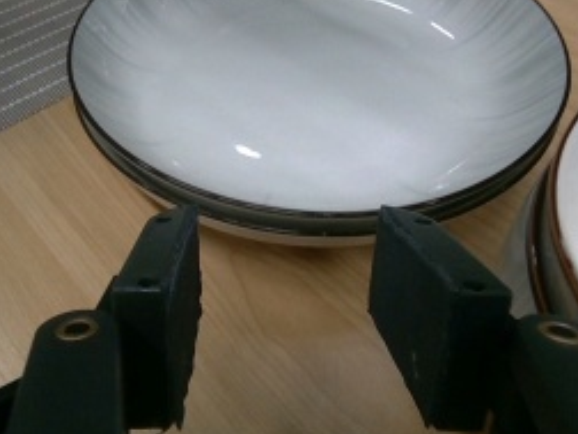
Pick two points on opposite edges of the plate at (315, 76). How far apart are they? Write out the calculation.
Actual size ~ 15.8 cm
Edges: (74, 97), (567, 97)
Size in the image = 567 - 74 = 493 px
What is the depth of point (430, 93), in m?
0.200
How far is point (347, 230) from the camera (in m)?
0.135
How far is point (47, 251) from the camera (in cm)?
17.6
